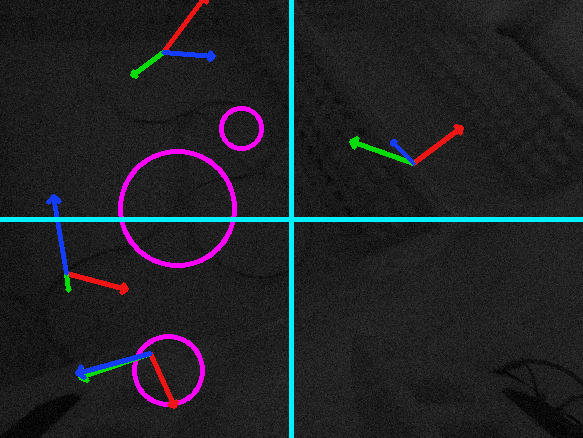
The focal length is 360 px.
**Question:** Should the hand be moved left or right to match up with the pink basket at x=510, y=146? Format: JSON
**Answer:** {"result": "right"}

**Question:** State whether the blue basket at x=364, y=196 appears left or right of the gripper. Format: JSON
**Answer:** {"result": "right"}

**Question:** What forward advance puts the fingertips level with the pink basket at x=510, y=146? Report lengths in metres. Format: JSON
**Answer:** {"result_m": 0.276}

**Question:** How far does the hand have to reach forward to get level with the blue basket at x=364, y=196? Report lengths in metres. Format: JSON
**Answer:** {"result_m": 0.150}

